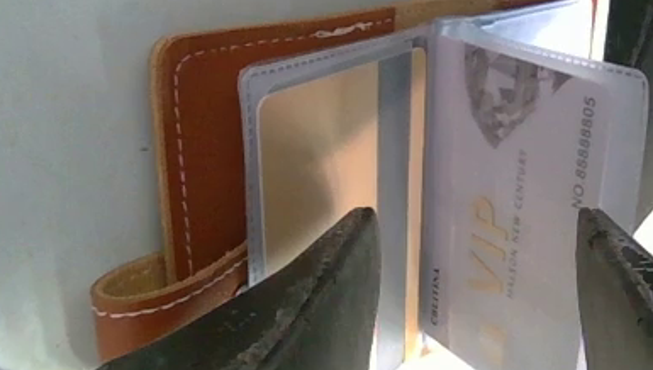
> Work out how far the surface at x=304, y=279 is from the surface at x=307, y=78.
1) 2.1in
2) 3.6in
1
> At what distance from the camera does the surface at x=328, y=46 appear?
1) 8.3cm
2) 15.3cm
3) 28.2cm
2
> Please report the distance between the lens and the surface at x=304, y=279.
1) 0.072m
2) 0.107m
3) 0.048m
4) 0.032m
2
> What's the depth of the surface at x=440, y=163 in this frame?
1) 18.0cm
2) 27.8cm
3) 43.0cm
1
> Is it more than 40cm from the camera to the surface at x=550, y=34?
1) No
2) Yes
1
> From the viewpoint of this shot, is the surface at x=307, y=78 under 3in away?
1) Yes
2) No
2
